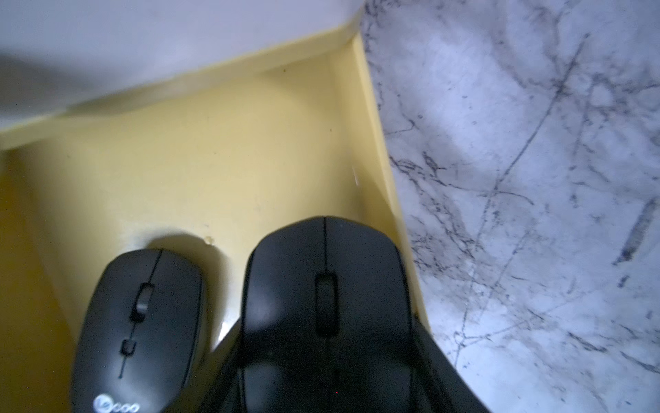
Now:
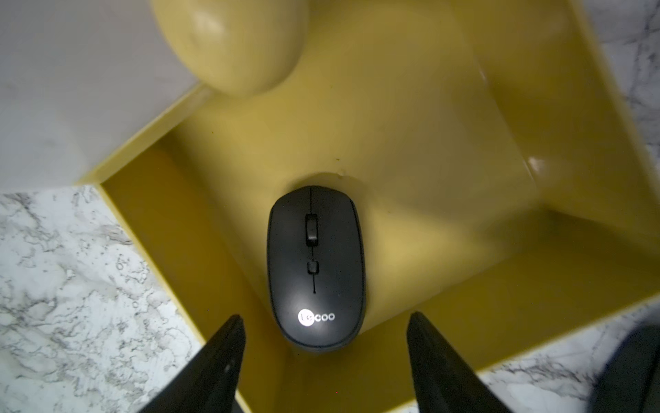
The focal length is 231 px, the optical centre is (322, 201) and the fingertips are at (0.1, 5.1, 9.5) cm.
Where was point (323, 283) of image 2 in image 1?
[135, 367]
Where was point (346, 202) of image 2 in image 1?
[194, 278]
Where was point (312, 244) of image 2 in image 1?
[137, 319]
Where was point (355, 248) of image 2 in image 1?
[187, 332]
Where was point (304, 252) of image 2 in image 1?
[124, 327]
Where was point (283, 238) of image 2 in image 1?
[107, 305]
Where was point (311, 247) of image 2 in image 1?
[135, 323]
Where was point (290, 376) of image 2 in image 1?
out of view
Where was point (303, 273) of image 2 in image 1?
[114, 351]
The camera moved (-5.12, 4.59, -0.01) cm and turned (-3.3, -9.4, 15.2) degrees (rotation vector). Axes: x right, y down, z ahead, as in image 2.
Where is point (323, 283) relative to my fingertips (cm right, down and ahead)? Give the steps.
Match in image 1: (135, 367)
Lens distortion: small
With the camera's turn undone = (135, 367) rotated by (3.3, 9.4, -15.2) degrees = (236, 366)
Disparity in x = 236 - 323 = -87 px
Pixels from centre = 236 - 322 = -86 px
Depth = (focal length * move right - pixels from centre * move ahead) / disparity = (231 * (-5.12) - (-86) * (-0.01)) / (-87) = (-1182.72 - 0.86) / (-87) = -1183.58 / (-87) = 13.6 cm
Right of the camera ≈ 0.1 cm
Down from the camera ≈ 4.5 cm
From the fingertips = (right, down, depth) - fingertips = (0.1, 4.5, 13.6) - (0.1, 5.1, 9.5) = (0.0, -0.6, 4.1) cm
Between the fingers? no
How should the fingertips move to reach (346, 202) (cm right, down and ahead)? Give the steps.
Match in image 1: (194, 278)
Lens distortion: small
With the camera's turn undone = (194, 278) rotated by (3.3, 9.4, -15.2) degrees = (262, 283)
Disparity in x = 262 - 346 = -84 px
Pixels from centre = 262 - 322 = -60 px
Depth = (focal length * move right - pixels from centre * move ahead) / disparity = (231 * (-5.12) - (-60) * (-0.01)) / (-84) = (-1182.72 - 0.6) / (-84) = -1183.32 / (-84) = 14.1 cm
Right of the camera = (x - centre x) * depth / focal length = (346 - 322) * 14.1 / 231 = 1.5 cm
Down from the camera = (y - centre y) * depth / focal length = (202 - 201) * 14.1 / 231 = 0.1 cm
From the fingertips = (right, down, depth) - fingertips = (1.5, 0.1, 14.1) - (0.1, 5.1, 9.5) = (1.4, -5.0, 4.6) cm
Between the fingers? no
